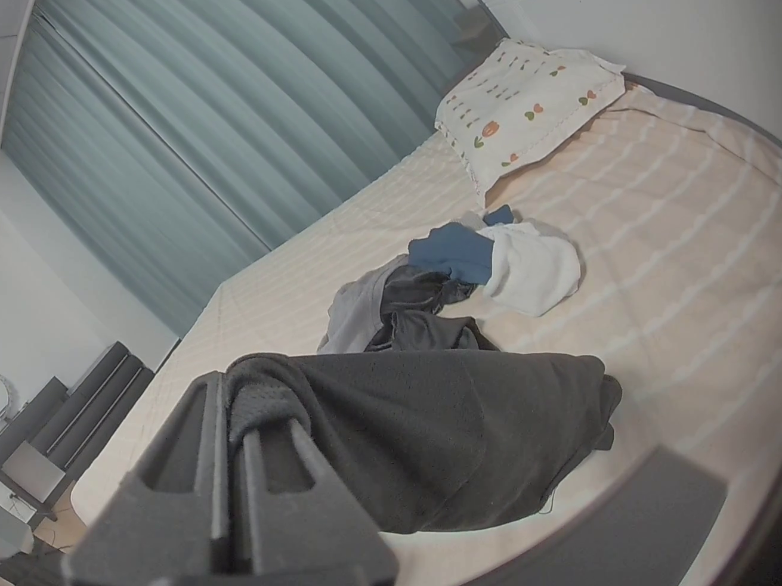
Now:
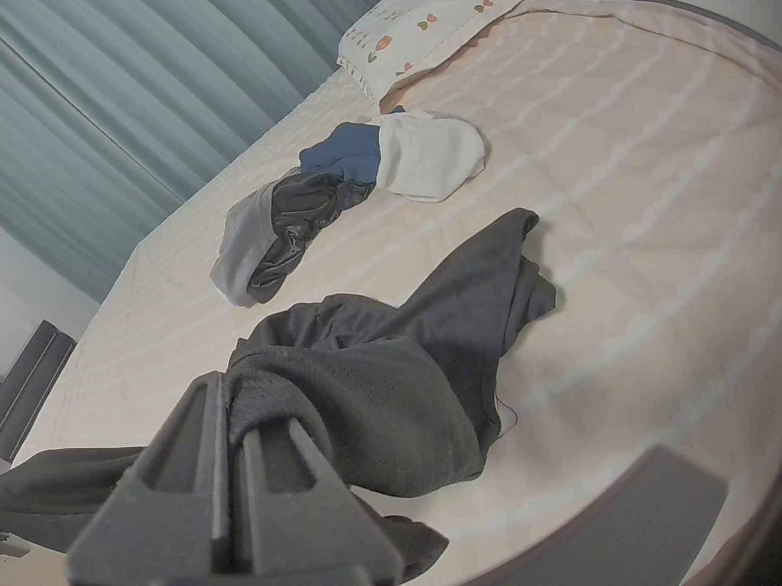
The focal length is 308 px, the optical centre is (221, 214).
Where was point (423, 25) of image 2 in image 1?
[529, 115]
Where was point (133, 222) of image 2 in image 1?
[219, 261]
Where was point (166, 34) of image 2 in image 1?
[263, 85]
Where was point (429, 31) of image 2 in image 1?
[535, 122]
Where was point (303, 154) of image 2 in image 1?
[411, 244]
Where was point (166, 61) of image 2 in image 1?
[261, 111]
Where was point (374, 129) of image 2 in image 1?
[487, 242]
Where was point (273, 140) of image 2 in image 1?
[369, 203]
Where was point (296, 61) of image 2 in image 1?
[388, 115]
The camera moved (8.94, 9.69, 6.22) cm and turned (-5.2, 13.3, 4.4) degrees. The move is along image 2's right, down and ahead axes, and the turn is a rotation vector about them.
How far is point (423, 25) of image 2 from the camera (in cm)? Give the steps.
Same point in image 1: (529, 115)
Lens distortion: too large to triangulate
Depth: about 52.3 cm
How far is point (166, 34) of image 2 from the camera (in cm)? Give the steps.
Same point in image 1: (263, 85)
Lens distortion: too large to triangulate
Depth: about 144.5 cm
